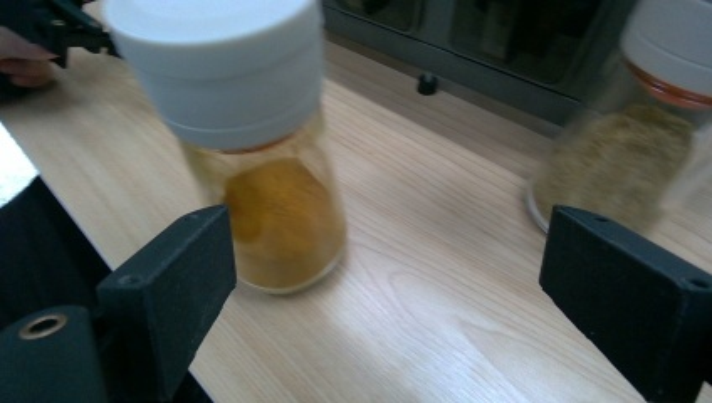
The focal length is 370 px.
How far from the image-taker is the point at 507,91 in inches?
9.06

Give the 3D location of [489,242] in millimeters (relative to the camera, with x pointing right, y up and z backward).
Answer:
(68, -21, -185)

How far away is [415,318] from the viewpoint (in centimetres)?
16.2

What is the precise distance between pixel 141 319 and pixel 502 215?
17.8 cm

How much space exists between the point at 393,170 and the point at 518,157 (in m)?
0.078

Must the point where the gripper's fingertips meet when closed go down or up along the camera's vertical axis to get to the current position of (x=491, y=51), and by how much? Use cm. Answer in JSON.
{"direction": "up", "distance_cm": 9.6}

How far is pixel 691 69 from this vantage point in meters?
0.126

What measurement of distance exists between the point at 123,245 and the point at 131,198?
0.034m

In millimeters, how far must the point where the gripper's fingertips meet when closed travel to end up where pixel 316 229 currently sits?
46

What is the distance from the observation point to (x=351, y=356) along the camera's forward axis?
0.152 m

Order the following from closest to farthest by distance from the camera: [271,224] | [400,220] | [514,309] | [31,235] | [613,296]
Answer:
[613,296], [271,224], [514,309], [400,220], [31,235]

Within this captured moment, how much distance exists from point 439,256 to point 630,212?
3.42 inches

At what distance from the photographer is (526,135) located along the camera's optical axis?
9.31 inches

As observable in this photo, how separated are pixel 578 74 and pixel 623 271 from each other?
6.39 inches

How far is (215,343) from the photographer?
0.512ft

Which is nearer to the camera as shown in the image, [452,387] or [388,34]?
[452,387]

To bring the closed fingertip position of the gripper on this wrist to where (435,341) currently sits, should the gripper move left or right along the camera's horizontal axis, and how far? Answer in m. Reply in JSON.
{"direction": "right", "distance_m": 0.025}

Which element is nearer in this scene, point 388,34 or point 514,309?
point 514,309

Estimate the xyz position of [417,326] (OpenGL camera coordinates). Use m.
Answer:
(0.027, -0.055, -0.159)

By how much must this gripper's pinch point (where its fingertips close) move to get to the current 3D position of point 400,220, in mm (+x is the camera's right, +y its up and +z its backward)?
(15, -4, -83)

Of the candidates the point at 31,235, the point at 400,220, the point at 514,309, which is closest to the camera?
the point at 514,309

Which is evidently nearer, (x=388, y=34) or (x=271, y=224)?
(x=271, y=224)

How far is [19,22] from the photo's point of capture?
21.5 centimetres

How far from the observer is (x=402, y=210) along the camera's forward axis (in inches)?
7.86

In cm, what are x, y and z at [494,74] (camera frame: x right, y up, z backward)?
(8.7, 7.9, -22.7)

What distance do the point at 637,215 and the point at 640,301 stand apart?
123mm

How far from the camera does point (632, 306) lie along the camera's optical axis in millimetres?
69
